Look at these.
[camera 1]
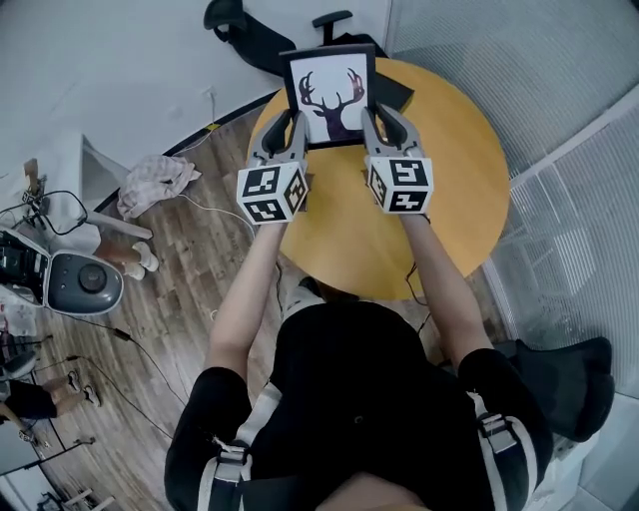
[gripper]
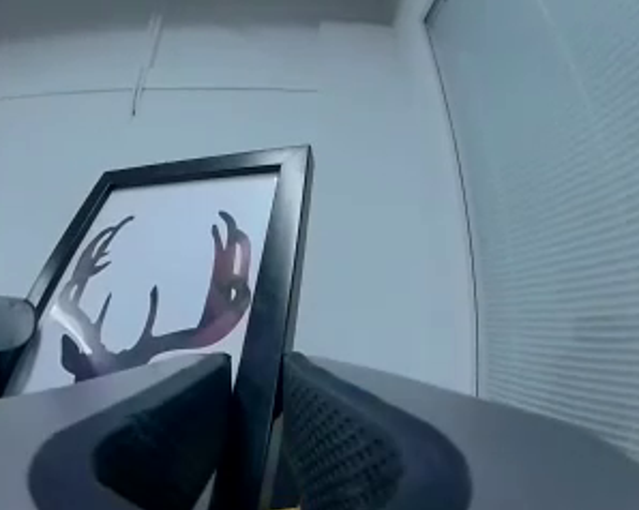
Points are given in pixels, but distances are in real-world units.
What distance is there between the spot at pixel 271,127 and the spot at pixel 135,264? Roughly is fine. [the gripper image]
1.4 meters

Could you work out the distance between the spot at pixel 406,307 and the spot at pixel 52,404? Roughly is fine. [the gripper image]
1.4 meters

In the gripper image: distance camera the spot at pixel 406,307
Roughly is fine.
1.4 meters

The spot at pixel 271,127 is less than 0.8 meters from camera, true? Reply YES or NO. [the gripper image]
NO

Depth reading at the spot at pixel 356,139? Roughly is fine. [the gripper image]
1.5 meters

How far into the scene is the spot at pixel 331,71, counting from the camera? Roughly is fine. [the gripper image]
1.5 meters

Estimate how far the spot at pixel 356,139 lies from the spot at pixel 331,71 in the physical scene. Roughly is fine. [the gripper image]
0.4 meters

